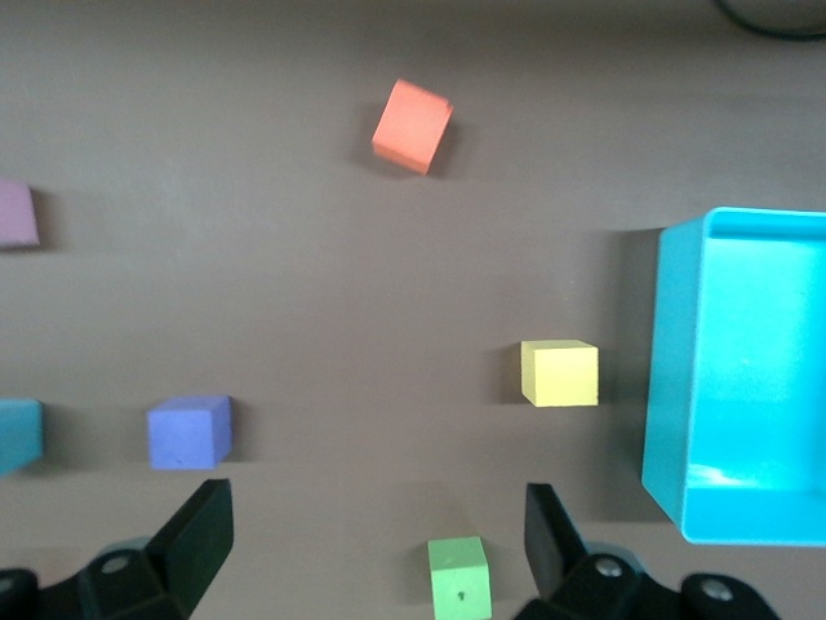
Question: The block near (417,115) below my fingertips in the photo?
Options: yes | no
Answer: no

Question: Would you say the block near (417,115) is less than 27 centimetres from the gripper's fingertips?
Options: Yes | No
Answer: No

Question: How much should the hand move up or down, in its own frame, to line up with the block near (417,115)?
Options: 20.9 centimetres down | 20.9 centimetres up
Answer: 20.9 centimetres up

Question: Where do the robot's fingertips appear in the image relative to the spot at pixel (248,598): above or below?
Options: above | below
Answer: above

